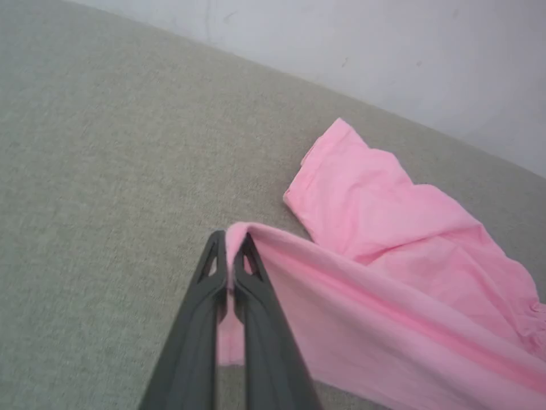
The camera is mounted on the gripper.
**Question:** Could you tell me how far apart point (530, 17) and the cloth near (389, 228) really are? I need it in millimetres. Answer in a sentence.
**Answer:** It comes to 492 millimetres.

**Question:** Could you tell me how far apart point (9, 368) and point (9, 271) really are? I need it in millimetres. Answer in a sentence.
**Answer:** It comes to 63 millimetres.

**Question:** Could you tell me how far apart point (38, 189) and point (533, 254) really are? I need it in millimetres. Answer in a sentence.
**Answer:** It comes to 562 millimetres.

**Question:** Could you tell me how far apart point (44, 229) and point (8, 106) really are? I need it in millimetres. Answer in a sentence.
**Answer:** It comes to 139 millimetres.

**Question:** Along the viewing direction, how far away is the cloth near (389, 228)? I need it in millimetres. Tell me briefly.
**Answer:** Somewhere near 276 millimetres.

